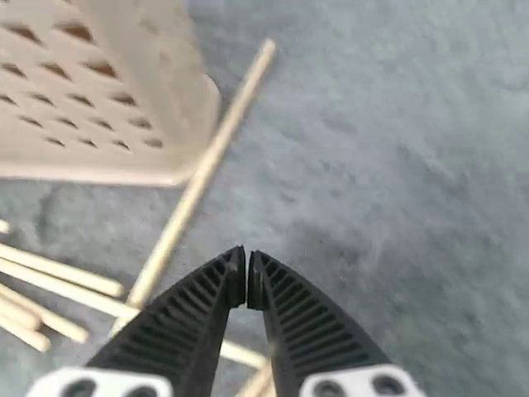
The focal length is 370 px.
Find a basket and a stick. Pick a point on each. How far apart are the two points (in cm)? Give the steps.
Basket: pixel (109, 98), depth ≈ 14.0 cm
Stick: pixel (151, 272), depth ≈ 17.8 cm
Gap in the image plane ≈ 7.3 cm
Depth gap = 17.8 − 14.0 = 3.8 cm
Straight-line distance = √(gap in the image plane² + depth gap²) = √(7.3² + 3.8²) = 8.2 cm
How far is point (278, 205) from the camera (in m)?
0.18
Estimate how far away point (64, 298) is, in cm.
18.1
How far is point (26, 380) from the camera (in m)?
0.17
